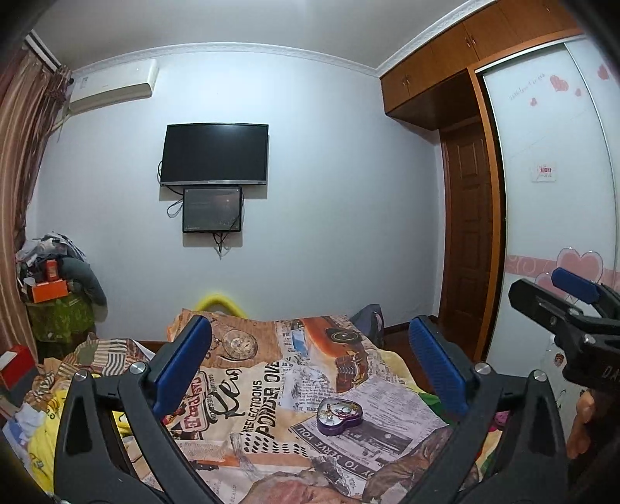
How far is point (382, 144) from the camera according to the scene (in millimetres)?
1883

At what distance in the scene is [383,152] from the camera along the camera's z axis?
1.890m

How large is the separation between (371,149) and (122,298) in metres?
2.294

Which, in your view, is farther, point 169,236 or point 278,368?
point 169,236

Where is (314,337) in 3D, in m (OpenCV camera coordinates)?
(0.014, 0.355, 0.921)

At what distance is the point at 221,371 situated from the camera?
1.981 feet

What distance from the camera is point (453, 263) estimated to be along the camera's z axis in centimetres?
201.4

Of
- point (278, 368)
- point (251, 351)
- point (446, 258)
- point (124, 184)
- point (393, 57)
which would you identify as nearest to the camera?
point (278, 368)

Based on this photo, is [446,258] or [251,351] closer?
[251,351]

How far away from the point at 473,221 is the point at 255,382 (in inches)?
82.60

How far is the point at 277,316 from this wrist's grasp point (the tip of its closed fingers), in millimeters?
1641

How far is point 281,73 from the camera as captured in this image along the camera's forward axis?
5.053 feet

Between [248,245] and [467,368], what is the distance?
159.8 cm

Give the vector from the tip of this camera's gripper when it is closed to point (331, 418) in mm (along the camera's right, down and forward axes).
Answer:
(44, 318, 277)

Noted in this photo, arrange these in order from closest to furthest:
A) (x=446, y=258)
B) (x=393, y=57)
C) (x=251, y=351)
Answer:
(x=251, y=351), (x=393, y=57), (x=446, y=258)

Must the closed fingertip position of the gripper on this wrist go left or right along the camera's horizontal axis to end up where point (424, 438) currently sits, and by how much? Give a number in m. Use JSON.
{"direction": "right", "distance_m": 0.218}

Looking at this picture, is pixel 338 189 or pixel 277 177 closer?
pixel 277 177

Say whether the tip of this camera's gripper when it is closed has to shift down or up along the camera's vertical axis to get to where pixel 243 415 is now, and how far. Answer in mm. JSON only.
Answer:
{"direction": "down", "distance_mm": 315}

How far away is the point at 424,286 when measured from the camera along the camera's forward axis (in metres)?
2.175

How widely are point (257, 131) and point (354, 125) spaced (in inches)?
32.66

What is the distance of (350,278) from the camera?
6.128 feet

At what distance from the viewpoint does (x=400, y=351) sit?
5.764ft

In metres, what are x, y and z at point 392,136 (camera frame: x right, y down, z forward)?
(0.749, -1.042, 1.916)

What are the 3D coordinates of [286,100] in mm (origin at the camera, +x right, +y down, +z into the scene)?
(-193, -1165, 1579)

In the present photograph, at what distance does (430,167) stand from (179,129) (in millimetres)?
2249

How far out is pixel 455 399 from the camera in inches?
2.49

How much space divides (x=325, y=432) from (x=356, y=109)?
7.023 feet
